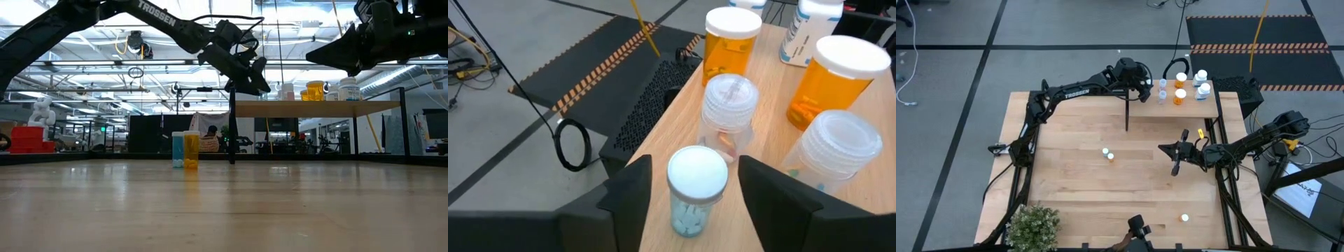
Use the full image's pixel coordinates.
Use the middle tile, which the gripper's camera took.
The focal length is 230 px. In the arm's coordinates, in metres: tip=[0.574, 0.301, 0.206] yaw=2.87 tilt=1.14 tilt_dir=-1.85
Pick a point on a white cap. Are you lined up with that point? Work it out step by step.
White cap: pixel (697, 188)
Where the gripper would land, going straight down: (694, 167)
Error right in the picture: about 0.000 m
Error up in the picture: about -0.016 m
Picture right, in the arm's axes = (cos(yaw), sin(yaw)) = (cos(2.87), sin(2.87)) = (-0.963, 0.268)
Picture up, in the arm's axes = (-sin(yaw), cos(yaw)) = (-0.268, -0.963)
Move = error right * picture right + error up * picture up = 0.000 * (-0.963, 0.268) + (-0.016) * (-0.268, -0.963) = (0.004, 0.015) m
Target = tip + move = (0.574, 0.301) + (0.004, 0.015) = (0.578, 0.316) m
Length of the move = sqrt(0.004^2 + 0.015^2) = 0.016 m
Lined up (within 0.02 m)? 0.016 < 0.02, so yes
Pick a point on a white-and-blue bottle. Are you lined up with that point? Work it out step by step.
White-and-blue bottle: pixel (813, 28)
Where the gripper would land, going straight down: (694, 167)
Error right in the picture: about 0.124 m
Error up in the picture: about 0.158 m
Picture right, in the arm's axes = (cos(yaw), sin(yaw)) = (cos(2.87), sin(2.87)) = (-0.963, 0.268)
Picture up, in the arm's axes = (-sin(yaw), cos(yaw)) = (-0.268, -0.963)
Move = error right * picture right + error up * picture up = 0.124 * (-0.963, 0.268) + 0.158 * (-0.268, -0.963) = (-0.162, -0.119) m
Target = tip + move = (0.574, 0.301) + (-0.162, -0.119) = (0.412, 0.182) m
Length of the move = sqrt((-0.162)^2 + (-0.119)^2) = 0.201 m
Lined up (within 0.02 m)? 0.201 >= 0.02, so no
